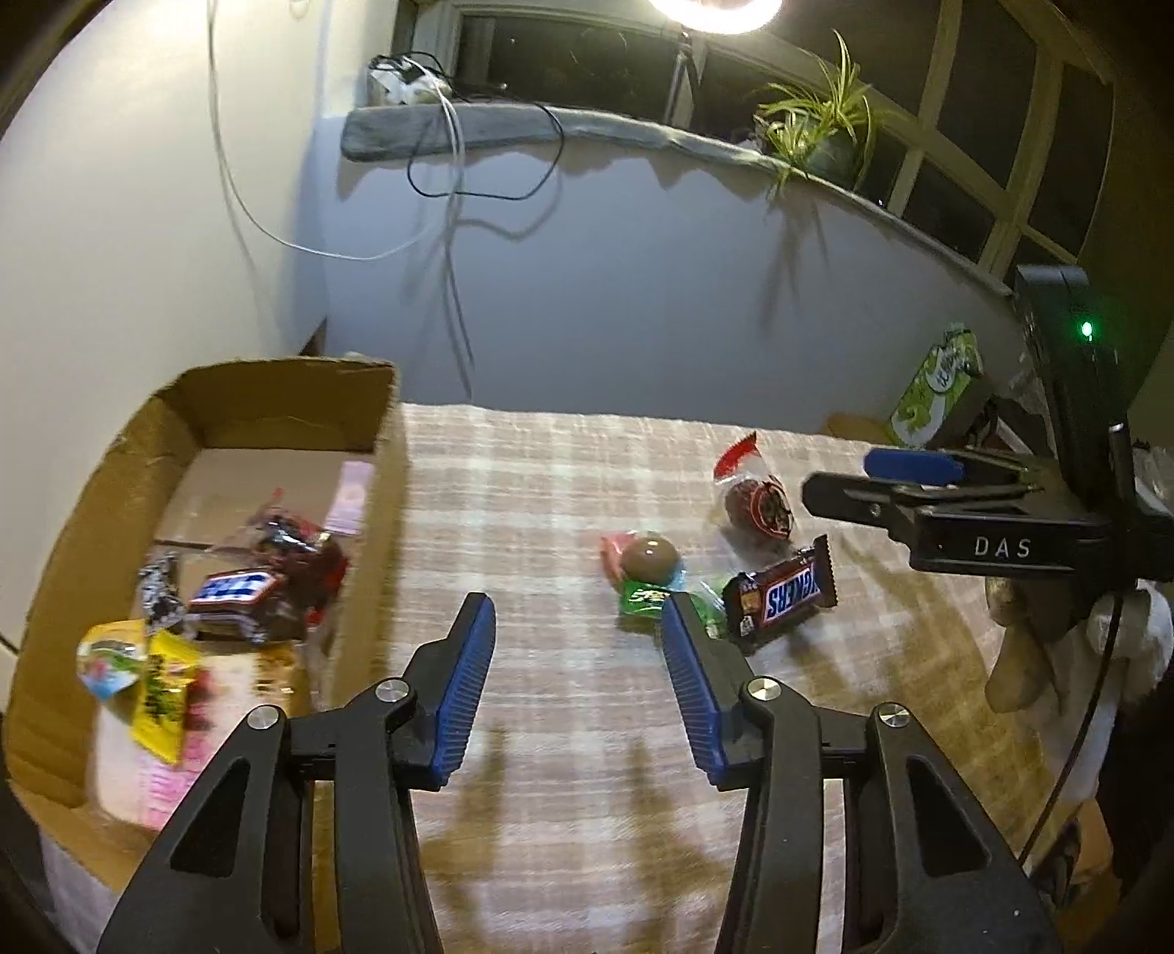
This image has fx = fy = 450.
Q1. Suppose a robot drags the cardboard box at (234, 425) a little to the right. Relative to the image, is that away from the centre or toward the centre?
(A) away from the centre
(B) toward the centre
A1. (B)

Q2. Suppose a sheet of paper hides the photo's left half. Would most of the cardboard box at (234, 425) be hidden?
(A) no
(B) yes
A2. (B)

